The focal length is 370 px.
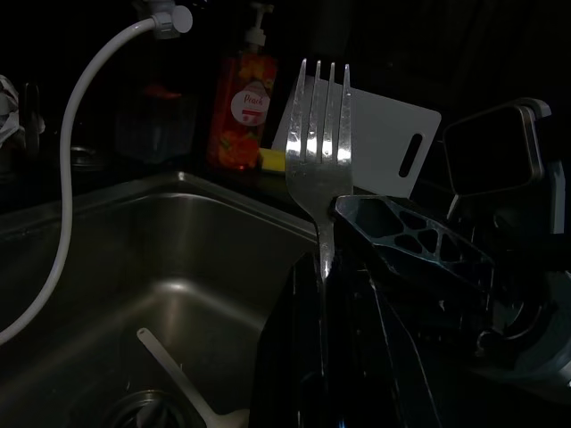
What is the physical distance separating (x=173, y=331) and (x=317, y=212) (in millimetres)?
498

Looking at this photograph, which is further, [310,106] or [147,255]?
[147,255]

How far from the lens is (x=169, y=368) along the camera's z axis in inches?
18.98

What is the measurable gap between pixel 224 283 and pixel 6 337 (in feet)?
1.02

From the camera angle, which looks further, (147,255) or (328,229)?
(147,255)

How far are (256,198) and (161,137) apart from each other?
0.578 feet

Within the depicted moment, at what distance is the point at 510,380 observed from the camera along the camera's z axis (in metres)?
0.15

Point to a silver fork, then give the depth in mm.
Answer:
(320, 152), 129 mm

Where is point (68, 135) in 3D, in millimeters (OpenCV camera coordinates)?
(-241, -83, 390)

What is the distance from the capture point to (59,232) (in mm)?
406

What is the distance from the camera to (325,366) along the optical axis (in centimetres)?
6.8

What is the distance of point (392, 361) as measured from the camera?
6.7 cm

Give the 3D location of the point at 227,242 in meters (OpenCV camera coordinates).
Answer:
(-0.100, 0.050, 0.589)

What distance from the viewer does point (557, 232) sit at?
5.63 inches

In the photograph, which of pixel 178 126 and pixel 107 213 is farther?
pixel 178 126

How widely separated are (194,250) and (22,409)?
29.0cm

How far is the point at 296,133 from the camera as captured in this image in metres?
0.13

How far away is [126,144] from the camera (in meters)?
0.55
